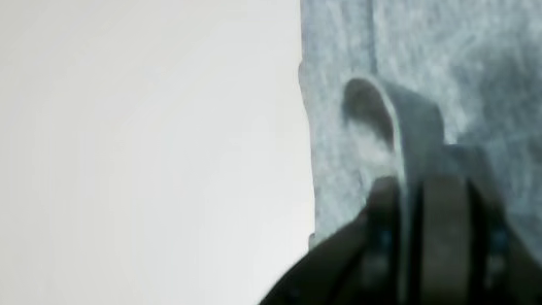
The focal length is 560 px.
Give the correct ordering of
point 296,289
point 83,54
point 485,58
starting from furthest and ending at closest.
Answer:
point 83,54 → point 485,58 → point 296,289

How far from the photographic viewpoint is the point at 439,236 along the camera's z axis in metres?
0.09

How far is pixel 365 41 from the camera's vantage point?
17.4cm

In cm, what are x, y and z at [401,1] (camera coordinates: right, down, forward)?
(3.9, -4.5, 17.0)

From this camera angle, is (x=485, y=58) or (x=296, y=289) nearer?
(x=296, y=289)

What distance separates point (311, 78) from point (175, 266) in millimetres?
81

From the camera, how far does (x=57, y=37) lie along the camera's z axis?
24.7 centimetres

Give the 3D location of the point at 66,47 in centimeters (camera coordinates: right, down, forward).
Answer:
(-7.1, -3.6, 24.4)

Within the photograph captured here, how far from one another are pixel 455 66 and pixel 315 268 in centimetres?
8.9

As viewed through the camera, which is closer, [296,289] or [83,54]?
[296,289]

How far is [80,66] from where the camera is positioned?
0.24 meters

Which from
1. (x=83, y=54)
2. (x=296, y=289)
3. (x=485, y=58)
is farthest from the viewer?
(x=83, y=54)

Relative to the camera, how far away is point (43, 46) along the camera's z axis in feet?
0.82

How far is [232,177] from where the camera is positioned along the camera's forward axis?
0.20 m

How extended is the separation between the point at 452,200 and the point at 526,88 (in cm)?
7.1

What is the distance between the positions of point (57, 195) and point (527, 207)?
0.584 ft

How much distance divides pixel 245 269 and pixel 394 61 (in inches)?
3.29

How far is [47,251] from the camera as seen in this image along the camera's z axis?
24.0 cm

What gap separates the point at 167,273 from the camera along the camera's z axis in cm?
21.0

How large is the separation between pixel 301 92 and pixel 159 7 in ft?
0.21

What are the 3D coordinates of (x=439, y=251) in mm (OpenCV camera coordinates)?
(27, 16, 87)

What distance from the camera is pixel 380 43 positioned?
171 mm
